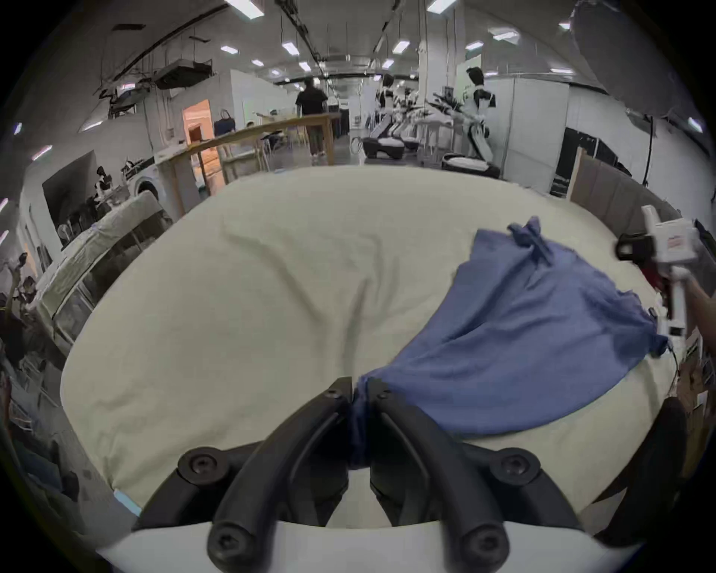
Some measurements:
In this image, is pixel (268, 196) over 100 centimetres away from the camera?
No.
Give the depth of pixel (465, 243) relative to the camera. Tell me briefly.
Close to 36.4 centimetres.
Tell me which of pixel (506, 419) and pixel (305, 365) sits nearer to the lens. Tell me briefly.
Should be pixel (506, 419).
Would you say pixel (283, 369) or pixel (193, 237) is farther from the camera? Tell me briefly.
The more distant is pixel (193, 237).
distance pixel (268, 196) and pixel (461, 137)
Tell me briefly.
My estimate is 433.9 centimetres.
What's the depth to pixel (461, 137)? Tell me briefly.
Estimated at 316.2 centimetres.
